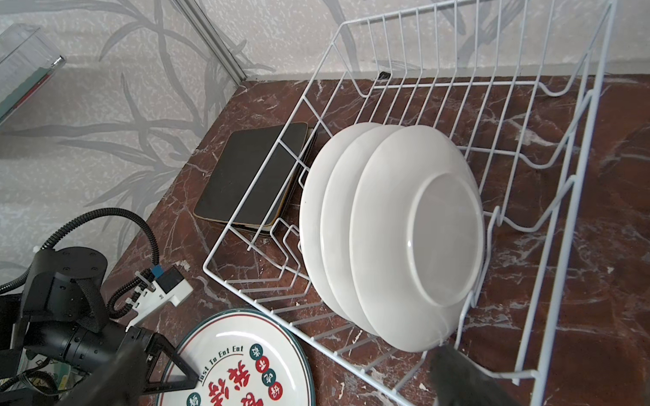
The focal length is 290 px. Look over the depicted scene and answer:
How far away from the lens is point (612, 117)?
15.22 inches

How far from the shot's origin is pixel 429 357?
0.336m

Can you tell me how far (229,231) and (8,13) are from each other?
1.801 feet

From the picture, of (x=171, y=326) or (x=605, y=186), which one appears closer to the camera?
(x=605, y=186)

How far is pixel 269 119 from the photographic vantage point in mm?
664

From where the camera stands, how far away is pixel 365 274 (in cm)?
23.7

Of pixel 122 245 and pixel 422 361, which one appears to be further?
pixel 122 245

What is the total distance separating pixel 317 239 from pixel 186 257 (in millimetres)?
408

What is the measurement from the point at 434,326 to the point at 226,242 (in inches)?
15.08

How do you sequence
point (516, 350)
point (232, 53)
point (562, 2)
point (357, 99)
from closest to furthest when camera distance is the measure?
point (516, 350), point (562, 2), point (357, 99), point (232, 53)

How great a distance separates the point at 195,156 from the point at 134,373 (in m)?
0.716

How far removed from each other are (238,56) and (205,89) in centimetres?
13.2

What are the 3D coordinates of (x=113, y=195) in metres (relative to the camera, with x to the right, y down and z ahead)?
(-0.524, -0.018, 0.650)

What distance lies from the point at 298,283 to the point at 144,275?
21.7 cm

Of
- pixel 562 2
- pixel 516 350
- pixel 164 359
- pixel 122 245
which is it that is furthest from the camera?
pixel 122 245

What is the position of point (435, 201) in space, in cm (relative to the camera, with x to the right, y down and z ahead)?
(9.1, -0.1, 26.3)

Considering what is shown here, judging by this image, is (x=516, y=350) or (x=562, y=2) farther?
(x=562, y=2)

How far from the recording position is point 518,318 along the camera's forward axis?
1.074ft

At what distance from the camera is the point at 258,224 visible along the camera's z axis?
18.14 inches

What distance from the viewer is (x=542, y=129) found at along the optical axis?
1.345 feet

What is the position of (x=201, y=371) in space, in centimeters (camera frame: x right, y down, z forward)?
(-17.4, 22.0, 39.2)

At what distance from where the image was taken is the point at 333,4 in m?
0.536

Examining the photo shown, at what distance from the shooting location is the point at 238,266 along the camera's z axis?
491 millimetres
